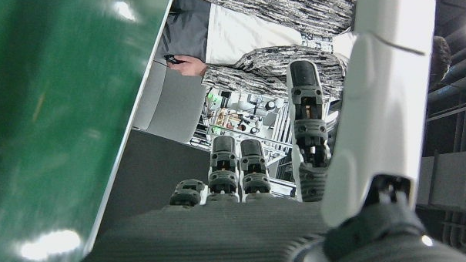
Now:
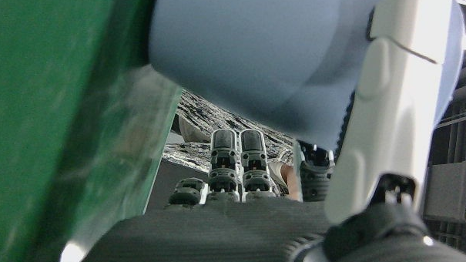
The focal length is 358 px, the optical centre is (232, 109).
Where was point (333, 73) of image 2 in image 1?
moved
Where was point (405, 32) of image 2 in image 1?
moved
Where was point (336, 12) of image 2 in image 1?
moved
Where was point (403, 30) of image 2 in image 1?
moved
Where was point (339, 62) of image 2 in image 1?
moved
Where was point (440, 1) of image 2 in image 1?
moved
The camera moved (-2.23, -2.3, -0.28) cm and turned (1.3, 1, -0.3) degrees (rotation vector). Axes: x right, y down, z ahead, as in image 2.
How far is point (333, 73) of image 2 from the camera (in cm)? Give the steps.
Match in image 1: it moved, so can't triangulate
Depth ≈ 12.4 cm
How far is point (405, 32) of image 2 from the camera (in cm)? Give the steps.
Match in image 1: it moved, so can't triangulate
Depth ≈ 8.0 cm
